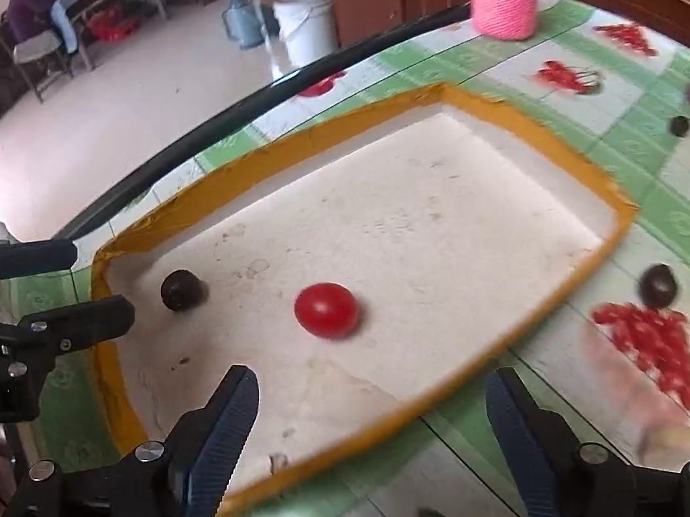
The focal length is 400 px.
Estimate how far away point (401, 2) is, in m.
1.26
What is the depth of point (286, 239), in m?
0.26
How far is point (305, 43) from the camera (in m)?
1.69
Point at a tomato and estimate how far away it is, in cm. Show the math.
Position in the image: (326, 309)
Opposite edges: (295, 302), (359, 318)
Size in the image = √((359 − 295)² + (318 − 302)²) = 66 px
Physical size ≈ 3.5 cm
Depth = focal length × physical size ÷ size in the image = 400 × 3.5 ÷ 66 = 21.2 cm
